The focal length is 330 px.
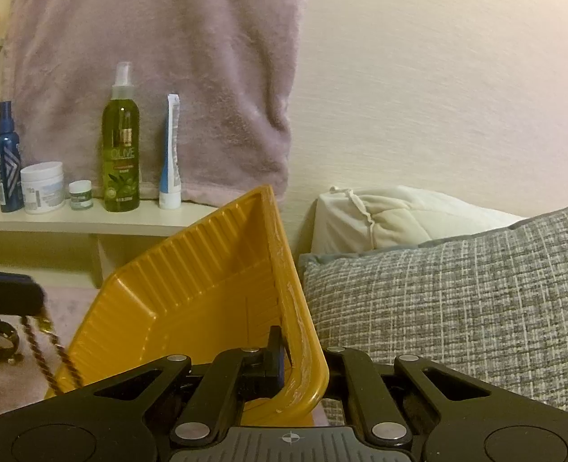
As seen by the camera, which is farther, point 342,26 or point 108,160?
point 342,26

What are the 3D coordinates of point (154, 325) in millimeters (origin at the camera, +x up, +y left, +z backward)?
(-94, 132, -314)

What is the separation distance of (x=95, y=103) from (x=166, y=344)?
30.1 cm

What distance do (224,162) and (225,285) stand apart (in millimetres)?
159

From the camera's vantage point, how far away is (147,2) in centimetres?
31.1

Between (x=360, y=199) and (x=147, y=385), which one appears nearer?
(x=147, y=385)

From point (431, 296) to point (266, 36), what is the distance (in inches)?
12.74

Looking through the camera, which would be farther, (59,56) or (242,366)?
(59,56)

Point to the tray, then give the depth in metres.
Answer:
[183, 302], 0.328 metres

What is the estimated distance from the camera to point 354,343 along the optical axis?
0.877 ft

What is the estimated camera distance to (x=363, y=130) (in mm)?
448

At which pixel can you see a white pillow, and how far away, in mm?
(403, 216), 354 mm

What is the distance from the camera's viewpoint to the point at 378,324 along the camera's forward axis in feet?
0.854

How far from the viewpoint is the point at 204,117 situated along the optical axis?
14.90 inches

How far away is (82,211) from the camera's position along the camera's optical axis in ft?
1.185

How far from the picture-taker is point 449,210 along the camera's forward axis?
0.359m

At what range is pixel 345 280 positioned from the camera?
31.9 cm

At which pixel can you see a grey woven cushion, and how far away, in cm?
[492,293], 21.4 cm

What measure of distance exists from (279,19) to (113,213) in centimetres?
29.7

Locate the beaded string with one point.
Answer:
[62,355]

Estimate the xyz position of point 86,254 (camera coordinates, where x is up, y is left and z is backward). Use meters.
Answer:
(-0.030, 0.289, -0.432)
